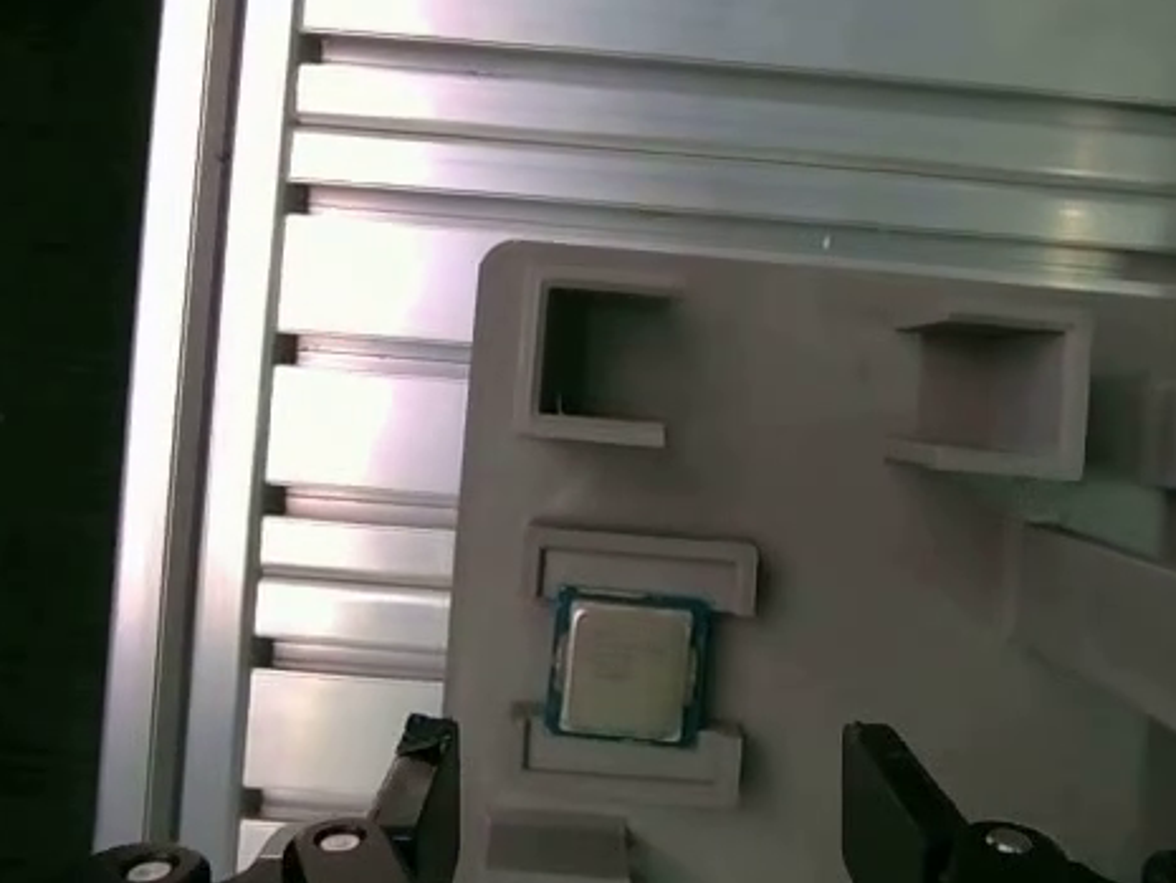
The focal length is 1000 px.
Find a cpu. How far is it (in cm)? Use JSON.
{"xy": [630, 671], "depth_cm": 24.3}
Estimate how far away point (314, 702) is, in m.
0.262
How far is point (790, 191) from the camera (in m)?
0.267
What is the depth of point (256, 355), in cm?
26.3
